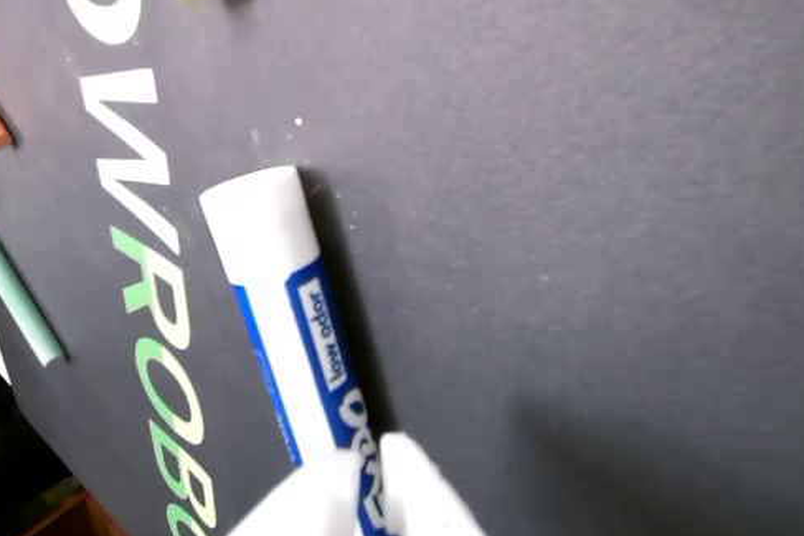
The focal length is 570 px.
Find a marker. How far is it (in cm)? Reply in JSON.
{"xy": [256, 213], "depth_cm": 9.9}
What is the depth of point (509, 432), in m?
0.095
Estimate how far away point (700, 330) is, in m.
0.070
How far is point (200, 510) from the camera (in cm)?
20.4
